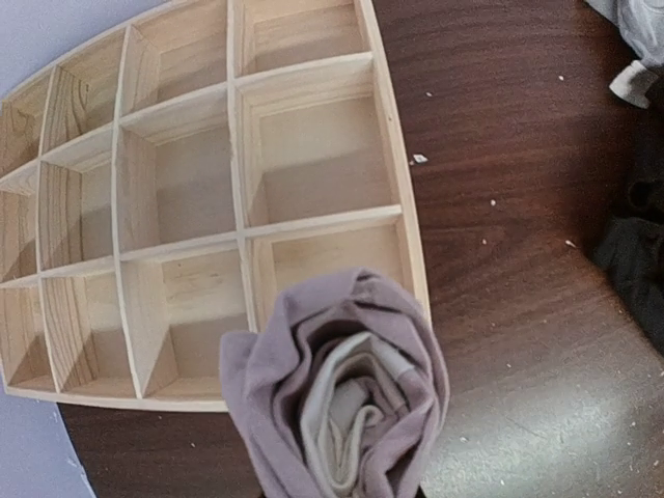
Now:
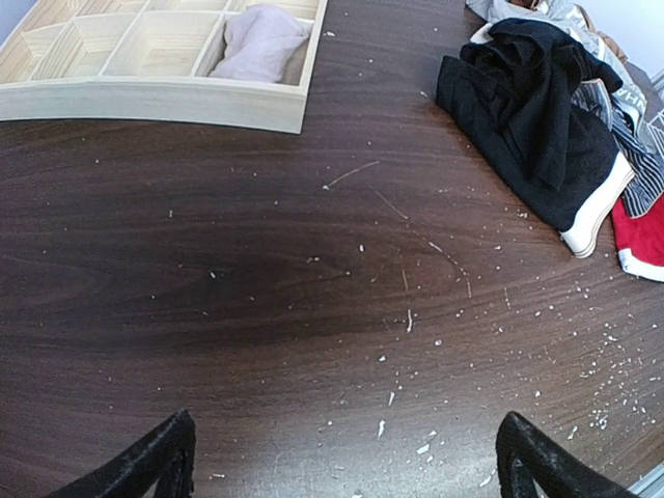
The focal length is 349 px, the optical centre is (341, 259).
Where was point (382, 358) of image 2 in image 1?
out of view
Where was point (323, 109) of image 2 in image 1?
[447, 332]
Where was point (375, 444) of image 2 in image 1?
out of view
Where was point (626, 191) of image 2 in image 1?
out of view
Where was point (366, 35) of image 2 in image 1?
[473, 141]
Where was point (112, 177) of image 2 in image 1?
[222, 464]
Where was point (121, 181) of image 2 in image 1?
[235, 467]
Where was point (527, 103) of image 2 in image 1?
out of view
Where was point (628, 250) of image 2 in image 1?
out of view
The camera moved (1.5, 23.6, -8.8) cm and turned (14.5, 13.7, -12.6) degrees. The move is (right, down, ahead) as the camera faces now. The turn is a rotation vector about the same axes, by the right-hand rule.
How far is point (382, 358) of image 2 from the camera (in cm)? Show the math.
In image 1: out of view, so can't triangulate
Estimated depth ~ 23.7 cm
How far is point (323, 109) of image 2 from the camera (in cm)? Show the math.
In image 1: (447, 332)
Lens distortion: too large to triangulate
Estimated depth ~ 28.5 cm
